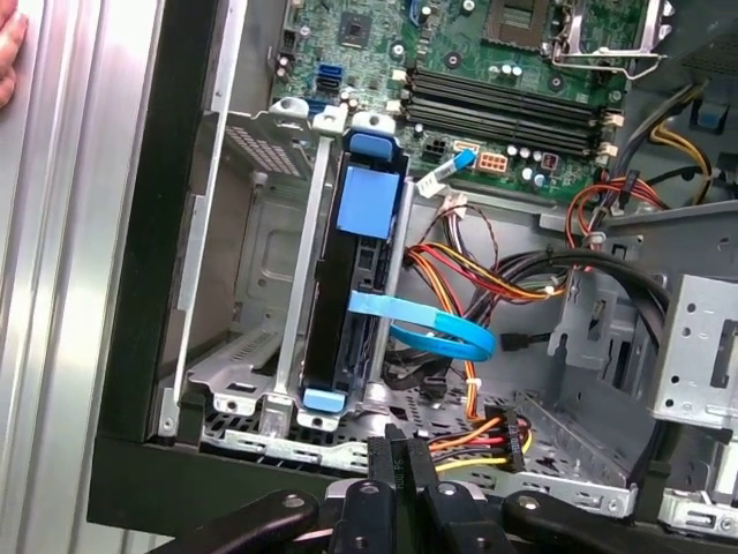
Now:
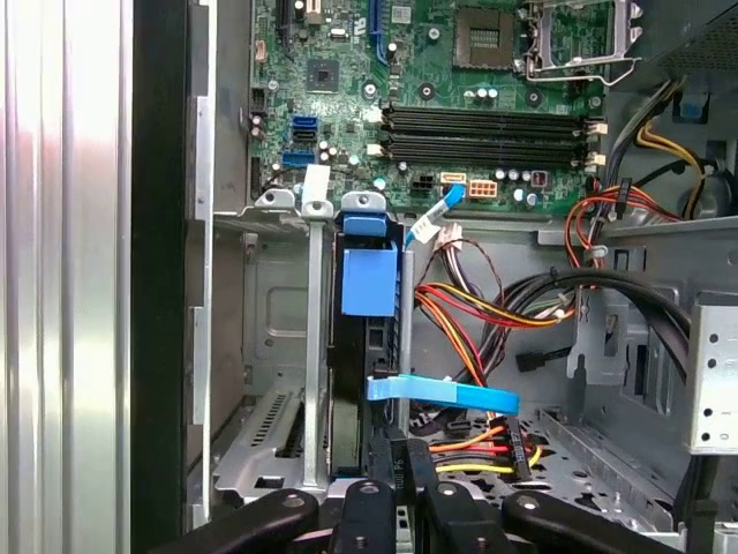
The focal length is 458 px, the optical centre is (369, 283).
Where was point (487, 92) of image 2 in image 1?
[511, 70]
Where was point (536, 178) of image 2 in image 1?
[547, 160]
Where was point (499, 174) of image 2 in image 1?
[511, 151]
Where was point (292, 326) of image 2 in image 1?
[286, 270]
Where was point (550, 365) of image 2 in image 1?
[533, 347]
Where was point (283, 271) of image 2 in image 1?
[286, 215]
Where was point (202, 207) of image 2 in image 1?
[218, 100]
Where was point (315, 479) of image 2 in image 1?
[286, 388]
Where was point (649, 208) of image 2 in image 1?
[653, 202]
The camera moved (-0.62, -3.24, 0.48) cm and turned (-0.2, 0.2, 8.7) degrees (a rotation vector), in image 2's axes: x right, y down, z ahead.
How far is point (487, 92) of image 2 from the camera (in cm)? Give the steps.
Same point in image 1: (511, 70)
Lens distortion: small
Corrected for the turn = (511, 70) rotated by (0.2, -0.2, -8.7) degrees = (476, 49)
Disparity in y = 49 - 92 = -43 px
Pixels from centre = 49 - 283 = -234 px
Depth = (focal length * move down - pixels from centre * move ahead) / disparity = (458 * (-3.24) - (-234) * 0.48) / (-43) = (-1483.92 - (-112.32)) / (-43) = -1371.6 / (-43) = 31.9 cm
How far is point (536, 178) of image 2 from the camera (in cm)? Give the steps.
Same point in image 1: (547, 160)
Lens distortion: small
Corrected for the turn = (547, 160) rotated by (0.2, -0.2, -8.7) degrees = (525, 133)
Disparity in y = 133 - 178 = -45 px
Pixels from centre = 133 - 283 = -150 px
Depth = (focal length * move down - pixels from centre * move ahead) / disparity = (458 * (-3.24) - (-150) * 0.48) / (-45) = (-1483.92 - (-72)) / (-45) = -1411.92 / (-45) = 31.4 cm
